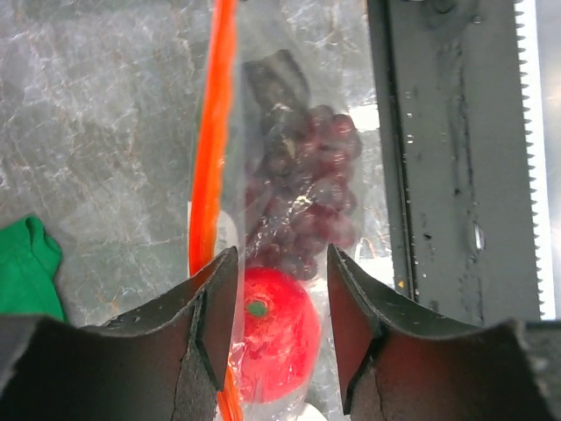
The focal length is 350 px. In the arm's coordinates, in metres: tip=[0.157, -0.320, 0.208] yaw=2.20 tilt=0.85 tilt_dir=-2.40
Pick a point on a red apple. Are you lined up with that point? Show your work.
Red apple: at (276, 328)
Going straight down, the gripper lands at: (308, 222)
Gap right in the image ≈ -0.007 m
Gap up in the image ≈ -0.046 m
Image right, in the arm's axes = (cos(yaw), sin(yaw)) = (cos(2.20), sin(2.20)) = (-0.589, 0.808)
Image up, in the arm's axes = (-sin(yaw), cos(yaw)) = (-0.808, -0.589)
Move = gap right × image right + gap up × image up = -0.007 × (-0.589, 0.808) + (-0.046) × (-0.808, -0.589) = (0.041, 0.021) m
Target = tip + move = (0.157, -0.320) + (0.041, 0.021) = (0.198, -0.299) m
Length of the move = √(0.041² + 0.021²) = 0.046 m
Lined up (within 0.02 m)? 0.046 ≥ 0.02, so no
